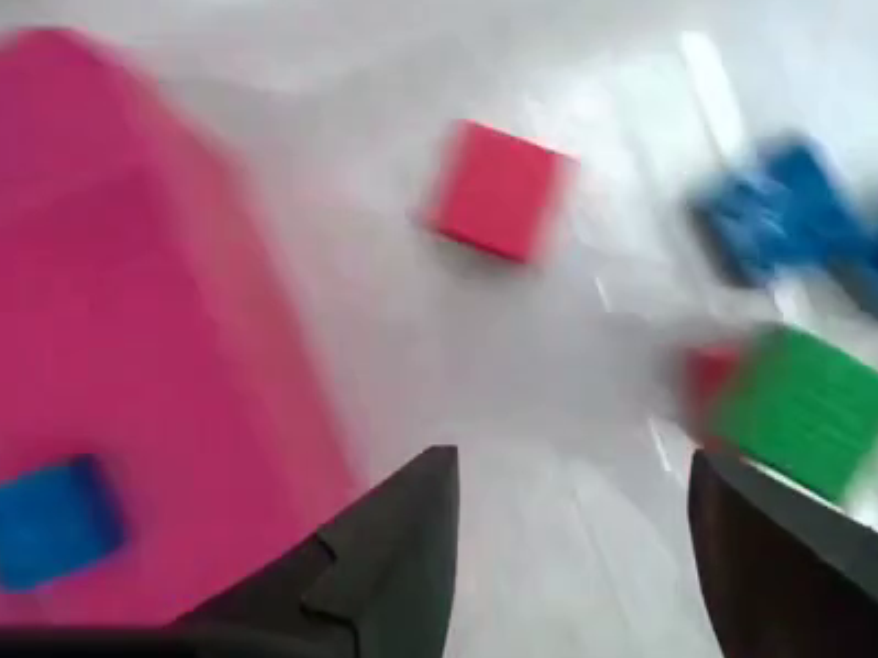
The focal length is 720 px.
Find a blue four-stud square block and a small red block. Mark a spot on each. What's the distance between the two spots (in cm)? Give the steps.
Blue four-stud square block: at (42, 520), depth ≈ 20.3 cm
Small red block: at (502, 181), depth ≈ 18.8 cm
Offset across the image ≈ 16.0 cm
Depth offset = 20.3 − 18.8 = 1.5 cm
Distance = √(offset across the image² + depth offset²) = √(16.0² + 1.5²) = 16.1 cm
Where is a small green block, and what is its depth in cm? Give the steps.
Location: (806, 412)
Edges: (745, 370), (871, 451)
Size in the image = √((871 − 745)² + (451 − 370)²) = 150 px
Physical size ≈ 3.4 cm
Distance from the camera = focal length × physical size / size in the image = 720 × 3.4 / 150 = 16.3 cm
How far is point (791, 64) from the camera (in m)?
0.21
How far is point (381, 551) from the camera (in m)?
0.07
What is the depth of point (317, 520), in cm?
17.6
